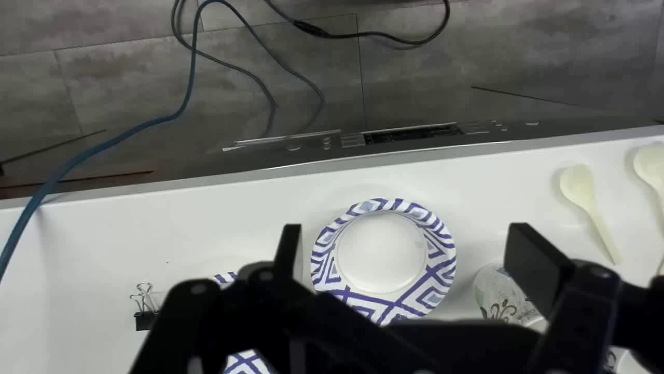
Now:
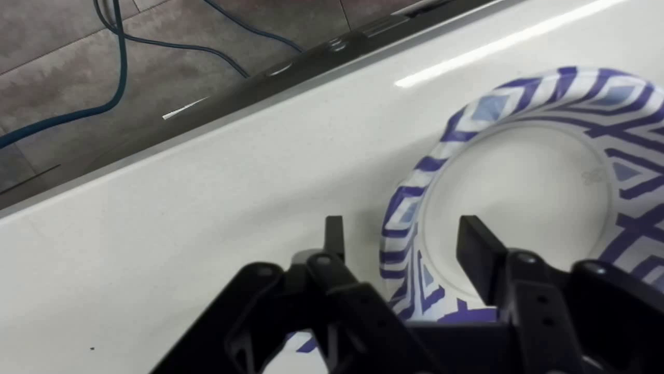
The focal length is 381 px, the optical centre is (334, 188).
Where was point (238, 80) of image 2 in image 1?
[264, 102]
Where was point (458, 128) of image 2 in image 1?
[353, 210]
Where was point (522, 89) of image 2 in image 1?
[379, 202]
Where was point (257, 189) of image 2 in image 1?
[268, 209]
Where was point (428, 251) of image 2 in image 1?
[337, 258]
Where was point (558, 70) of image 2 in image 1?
[395, 199]
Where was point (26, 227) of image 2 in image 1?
[162, 199]
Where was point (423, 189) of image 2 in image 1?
[335, 230]
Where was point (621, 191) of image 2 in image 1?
[428, 254]
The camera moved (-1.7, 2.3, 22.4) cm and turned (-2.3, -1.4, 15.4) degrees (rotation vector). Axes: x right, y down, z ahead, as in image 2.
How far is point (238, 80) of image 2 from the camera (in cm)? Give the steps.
Same point in image 1: (264, 102)
Lens distortion: small
Without the rotation = (264, 102) rotated by (2.3, 1.4, -15.4) degrees = (250, 107)
Parallax in y = 107 − 80 = 27 px
Pixels from centre = 107 − 188 = -81 px
Depth = (focal length × move down − pixels from centre × move ahead) / parallax = (381 × 2.3 − (-81) × 22.4) / 27 = (876.3 − (-1814.4)) / 27 = 2690.7 / 27 = 99.7 cm
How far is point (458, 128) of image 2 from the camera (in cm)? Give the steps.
Same point in image 1: (353, 210)
Lens distortion: small
Without the rotation = (353, 210) rotated by (2.3, 1.4, -15.4) degrees = (365, 188)
Parallax in x = 365 − 458 = -93 px
Pixels from centre = 365 − 334 = 31 px
Depth = (focal length × move right − pixels from centre × move ahead) / parallax = (381 × (-1.7) − 31 × 22.4) / (-93) = (-647.7 − 694.4) / (-93) = -1342.1 / (-93) = 14.4 cm
